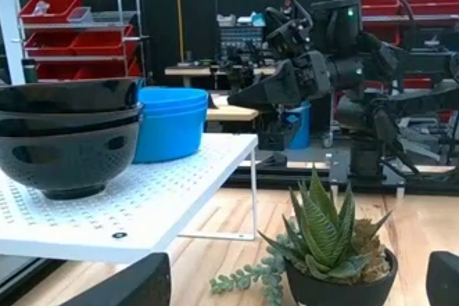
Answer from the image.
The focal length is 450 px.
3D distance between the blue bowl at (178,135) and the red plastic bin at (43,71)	455.5 centimetres
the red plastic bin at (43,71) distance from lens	434.3 centimetres
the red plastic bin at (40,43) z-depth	431.5 centimetres
